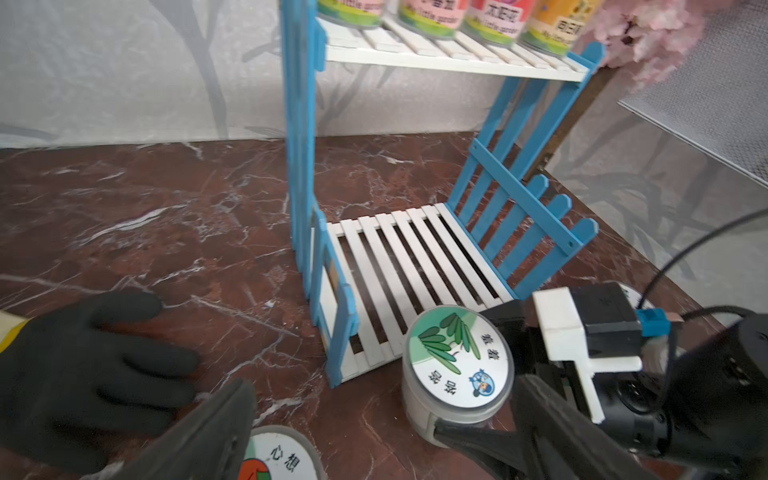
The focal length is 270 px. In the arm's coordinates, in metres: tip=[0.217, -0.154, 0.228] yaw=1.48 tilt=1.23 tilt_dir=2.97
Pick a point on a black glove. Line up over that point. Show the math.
Black glove: at (84, 379)
Where the gripper would land: (331, 464)
Gap right in the picture ≈ -0.222 m
Gap up in the picture ≈ 0.048 m
Picture right, in the arm's axes = (cos(yaw), sin(yaw)) = (cos(1.48), sin(1.48)) = (0.091, 0.996)
Picture up, in the arm's axes = (-sin(yaw), cos(yaw)) = (-0.996, 0.091)
Move = gap right * picture right + gap up * picture up = -0.222 * (0.091, 0.996) + 0.048 * (-0.996, 0.091) = (-0.068, -0.217) m
New position = tip + move = (0.217, -0.154) + (-0.068, -0.217) = (0.149, -0.371) m
Length of the move = sqrt((-0.068)^2 + (-0.217)^2) = 0.227 m
Lined up already (within 0.02 m)? 0.227 >= 0.02, so no
